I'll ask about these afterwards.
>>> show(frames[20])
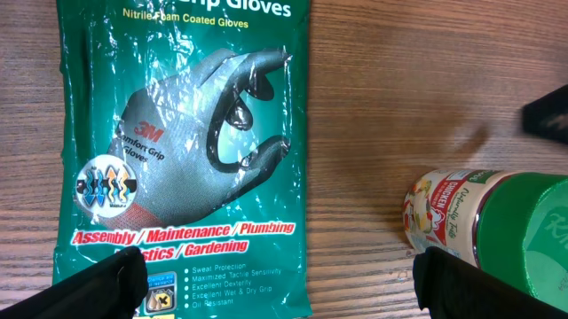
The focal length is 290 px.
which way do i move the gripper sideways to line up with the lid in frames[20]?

Right

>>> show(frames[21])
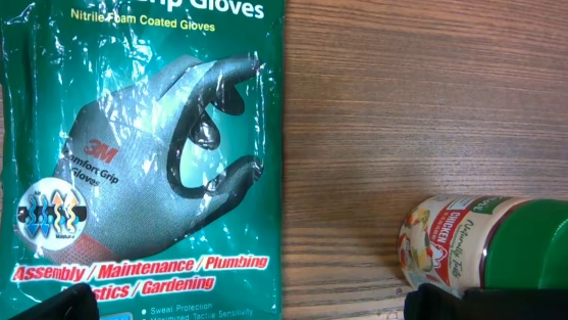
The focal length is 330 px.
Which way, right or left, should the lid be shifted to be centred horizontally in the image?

Left

